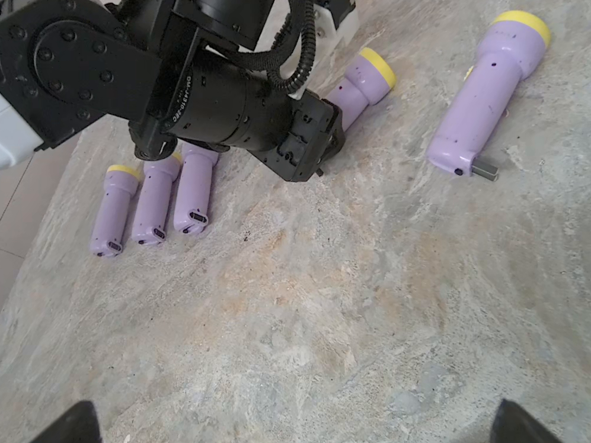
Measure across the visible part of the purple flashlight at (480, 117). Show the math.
Physical span ≈ 12.5 cm
Opposite edges: (457, 175), (523, 12)
Span in pixels = √((523 - 457)² + (175 - 12)²) = 176 px
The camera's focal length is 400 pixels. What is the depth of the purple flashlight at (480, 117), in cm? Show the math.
Distance = focal length × physical span / span in pixels = 400 × 12.5 / 176 = 28.4 cm
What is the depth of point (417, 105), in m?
0.37
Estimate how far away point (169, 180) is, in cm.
51.5
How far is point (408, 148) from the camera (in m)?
0.36
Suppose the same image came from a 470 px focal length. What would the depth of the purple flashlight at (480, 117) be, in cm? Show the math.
Distance = focal length × physical span / span in pixels = 470 × 12.5 / 176 = 33.4 cm
